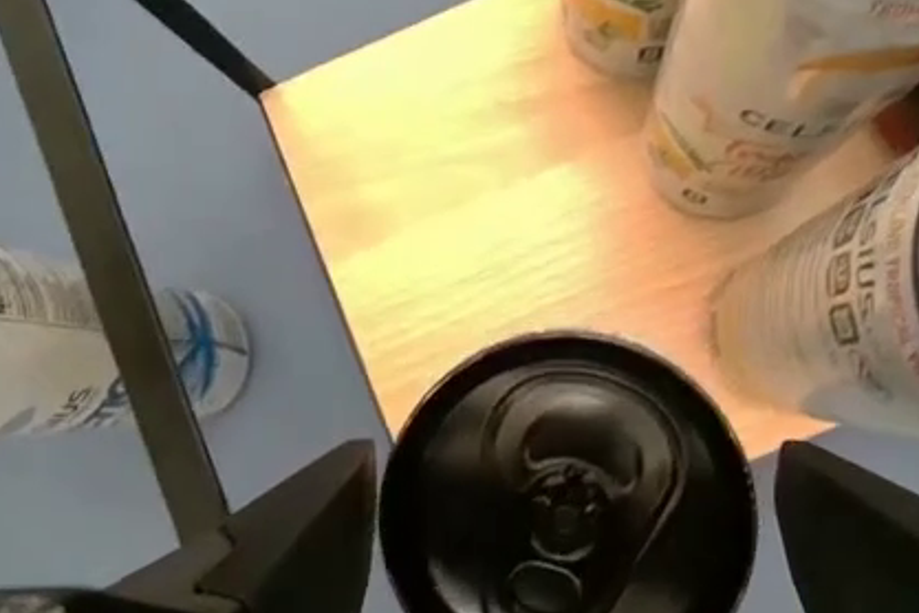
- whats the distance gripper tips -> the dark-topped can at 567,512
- Approx. 1.4cm
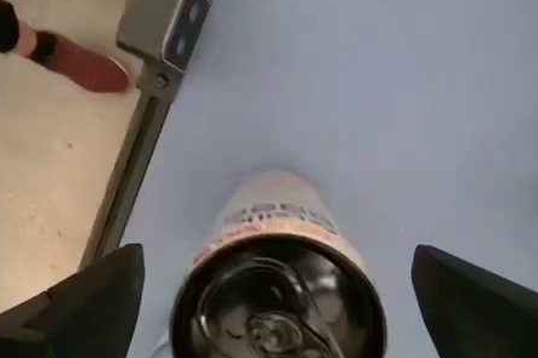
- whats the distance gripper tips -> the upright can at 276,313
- Approx. 1.5cm
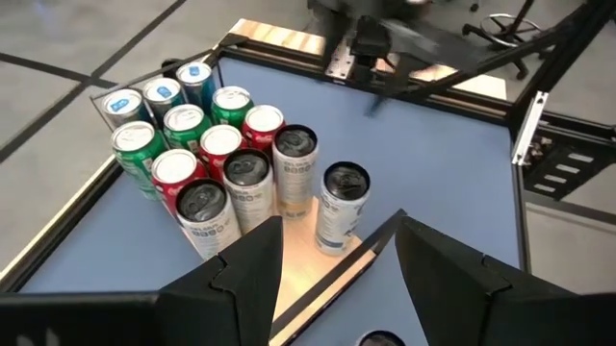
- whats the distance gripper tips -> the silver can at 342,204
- Approx. 24.7cm
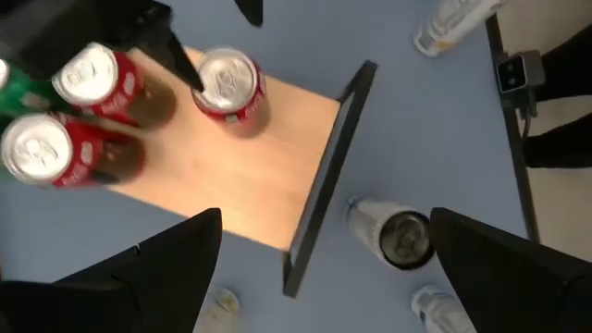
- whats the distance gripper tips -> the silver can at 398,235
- Approx. 18.2cm
